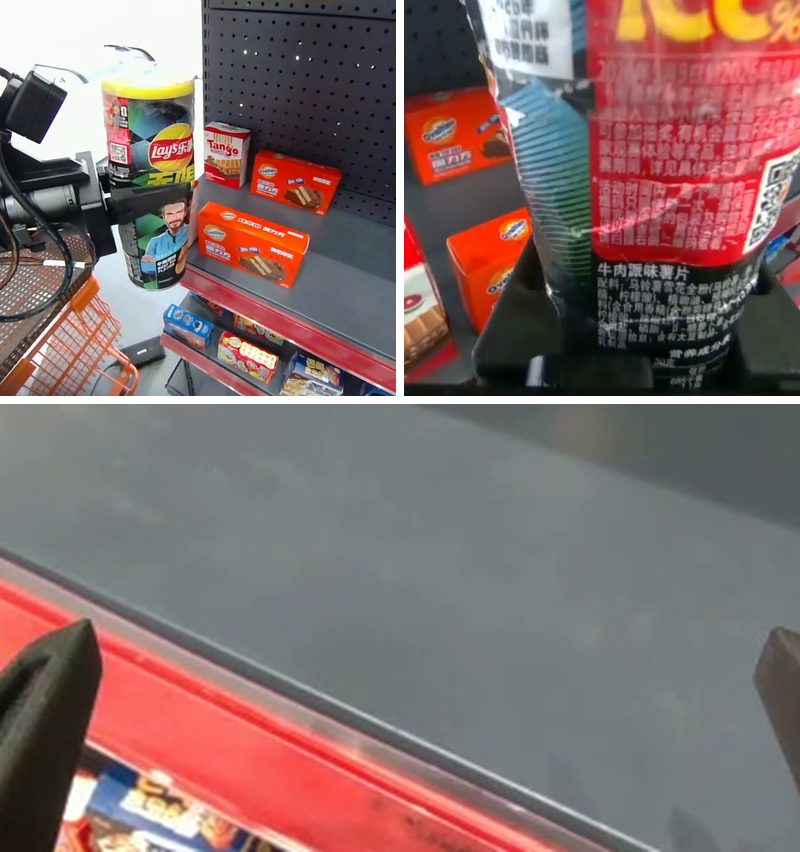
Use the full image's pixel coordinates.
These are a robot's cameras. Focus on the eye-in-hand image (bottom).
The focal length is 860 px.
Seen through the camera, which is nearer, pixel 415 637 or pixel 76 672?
pixel 76 672

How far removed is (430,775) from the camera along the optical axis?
25.4 centimetres

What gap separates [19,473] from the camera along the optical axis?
314 millimetres

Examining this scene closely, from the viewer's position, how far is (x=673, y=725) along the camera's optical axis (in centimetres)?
26.6

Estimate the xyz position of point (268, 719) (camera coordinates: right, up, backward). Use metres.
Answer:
(-0.042, -0.029, -0.269)

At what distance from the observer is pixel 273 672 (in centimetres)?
26.6

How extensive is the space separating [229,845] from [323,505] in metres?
0.250

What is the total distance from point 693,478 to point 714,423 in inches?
1.49

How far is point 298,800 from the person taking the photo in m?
0.278

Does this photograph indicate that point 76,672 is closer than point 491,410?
Yes

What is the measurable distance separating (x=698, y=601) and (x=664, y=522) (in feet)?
0.126

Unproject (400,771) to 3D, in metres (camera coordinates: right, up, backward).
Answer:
(0.000, -0.044, -0.257)

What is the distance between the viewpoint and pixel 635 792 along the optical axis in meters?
0.249

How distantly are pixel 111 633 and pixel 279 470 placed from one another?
0.293ft

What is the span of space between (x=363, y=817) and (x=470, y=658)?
0.199 feet

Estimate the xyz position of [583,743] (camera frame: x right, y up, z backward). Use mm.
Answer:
(55, -35, -258)

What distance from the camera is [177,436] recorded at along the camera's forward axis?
13.07 inches

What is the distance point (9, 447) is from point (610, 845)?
257mm

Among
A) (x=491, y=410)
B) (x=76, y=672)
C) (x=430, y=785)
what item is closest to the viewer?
(x=76, y=672)

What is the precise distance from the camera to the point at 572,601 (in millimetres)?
295

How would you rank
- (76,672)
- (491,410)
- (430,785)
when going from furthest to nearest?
(491,410) > (430,785) > (76,672)

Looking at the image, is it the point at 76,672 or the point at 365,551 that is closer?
the point at 76,672

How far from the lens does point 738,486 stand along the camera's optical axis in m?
0.341
